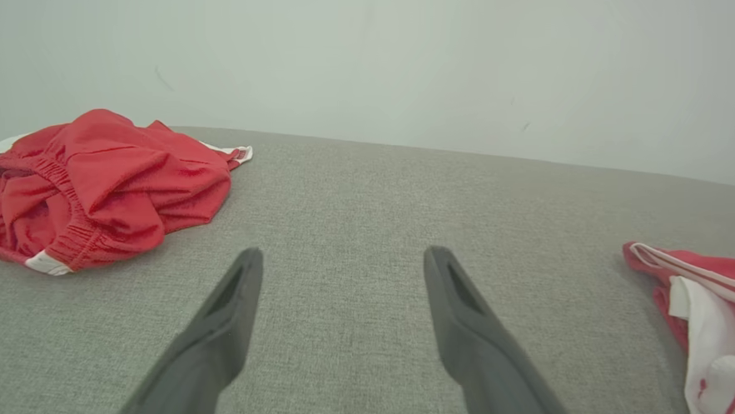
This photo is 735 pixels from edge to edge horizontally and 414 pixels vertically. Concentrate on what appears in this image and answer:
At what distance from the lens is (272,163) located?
0.396m

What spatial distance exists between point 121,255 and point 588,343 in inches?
11.20

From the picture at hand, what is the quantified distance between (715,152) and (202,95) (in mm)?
835

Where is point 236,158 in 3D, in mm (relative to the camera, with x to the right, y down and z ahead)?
(-128, -48, 392)

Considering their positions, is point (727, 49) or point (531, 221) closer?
point (531, 221)

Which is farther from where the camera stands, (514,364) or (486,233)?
(486,233)

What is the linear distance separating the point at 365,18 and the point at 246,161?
31.8cm

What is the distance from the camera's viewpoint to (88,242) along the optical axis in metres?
0.219

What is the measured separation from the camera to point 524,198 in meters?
0.380

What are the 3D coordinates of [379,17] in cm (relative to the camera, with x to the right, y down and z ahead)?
(1.7, -26.6, 59.3)

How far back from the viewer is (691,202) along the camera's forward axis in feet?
1.391

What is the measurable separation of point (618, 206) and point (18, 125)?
0.869 m

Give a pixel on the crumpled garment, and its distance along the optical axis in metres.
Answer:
(96, 182), 0.245 metres

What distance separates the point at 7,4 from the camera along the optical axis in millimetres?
562

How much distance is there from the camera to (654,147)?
0.683 metres

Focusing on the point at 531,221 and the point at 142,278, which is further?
the point at 531,221

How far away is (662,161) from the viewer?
27.27 inches

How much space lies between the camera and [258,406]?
18.1 centimetres
